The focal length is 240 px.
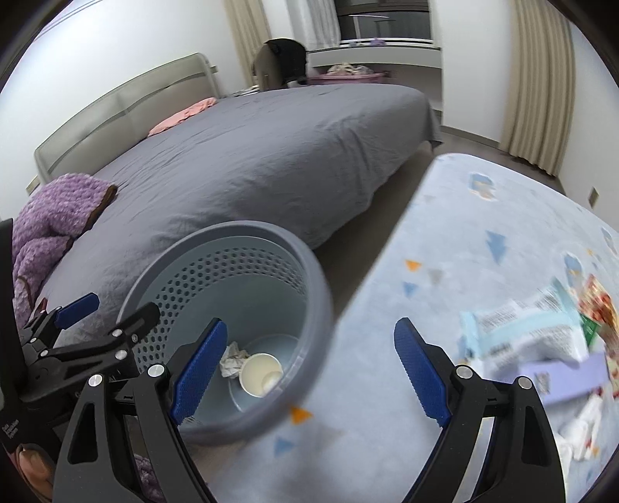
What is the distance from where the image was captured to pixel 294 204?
0.496 metres

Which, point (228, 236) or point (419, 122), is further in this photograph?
point (419, 122)

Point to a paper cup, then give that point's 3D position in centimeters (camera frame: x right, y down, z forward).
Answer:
(260, 373), at (-8.2, 17.9, 35.3)

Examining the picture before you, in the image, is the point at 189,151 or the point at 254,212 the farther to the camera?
the point at 189,151

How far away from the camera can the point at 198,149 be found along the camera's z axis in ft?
1.860

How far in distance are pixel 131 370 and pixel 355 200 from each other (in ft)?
2.142

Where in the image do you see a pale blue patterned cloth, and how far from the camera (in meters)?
[464,248], 0.230 meters

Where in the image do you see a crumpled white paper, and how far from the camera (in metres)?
[232,358], 0.398 metres

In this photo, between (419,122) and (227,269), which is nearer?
(227,269)

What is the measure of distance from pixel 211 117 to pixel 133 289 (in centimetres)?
119.4

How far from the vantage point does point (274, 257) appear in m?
0.301

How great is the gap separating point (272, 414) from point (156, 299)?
0.808ft

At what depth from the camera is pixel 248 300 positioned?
0.385 meters

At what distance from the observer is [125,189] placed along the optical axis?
551 millimetres

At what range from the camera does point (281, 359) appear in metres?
0.429

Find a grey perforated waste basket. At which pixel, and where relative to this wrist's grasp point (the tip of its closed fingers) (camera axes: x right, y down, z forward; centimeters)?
[317, 294], offset (0.5, -1.1, 7.1)

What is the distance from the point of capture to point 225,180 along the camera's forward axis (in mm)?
401

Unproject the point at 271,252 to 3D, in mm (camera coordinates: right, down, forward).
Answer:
(-49, -14, 298)

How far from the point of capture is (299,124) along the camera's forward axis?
1.745 ft

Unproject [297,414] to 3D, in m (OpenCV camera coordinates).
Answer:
(-0.010, 0.114, 0.156)

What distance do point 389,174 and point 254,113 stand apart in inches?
22.29
